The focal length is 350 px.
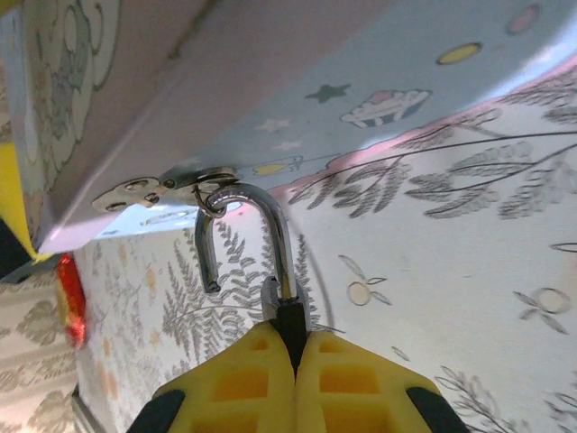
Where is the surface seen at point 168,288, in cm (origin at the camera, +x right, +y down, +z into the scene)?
(-8.0, 4.7, 22.7)

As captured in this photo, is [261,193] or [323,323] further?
[323,323]

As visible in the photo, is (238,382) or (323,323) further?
(323,323)

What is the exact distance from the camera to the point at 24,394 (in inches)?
20.27

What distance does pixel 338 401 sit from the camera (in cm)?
6.0

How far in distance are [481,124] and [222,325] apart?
5.85 inches

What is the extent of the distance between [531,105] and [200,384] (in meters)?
0.089

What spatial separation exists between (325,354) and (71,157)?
70 millimetres

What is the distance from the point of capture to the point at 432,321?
0.316ft

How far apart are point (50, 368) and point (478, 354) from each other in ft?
2.113

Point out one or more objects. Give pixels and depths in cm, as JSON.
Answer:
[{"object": "tablecloth", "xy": [451, 271], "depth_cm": 9.1}, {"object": "padlock", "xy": [281, 248], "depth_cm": 8.8}]

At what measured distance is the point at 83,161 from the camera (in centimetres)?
7.3

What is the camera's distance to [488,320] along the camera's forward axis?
0.281 feet

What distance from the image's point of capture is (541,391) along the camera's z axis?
79mm

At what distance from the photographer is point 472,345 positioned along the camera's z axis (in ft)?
0.292

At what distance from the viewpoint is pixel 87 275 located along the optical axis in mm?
390

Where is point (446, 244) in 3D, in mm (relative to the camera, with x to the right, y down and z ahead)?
(41, 7, 92)

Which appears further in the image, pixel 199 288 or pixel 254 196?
pixel 199 288
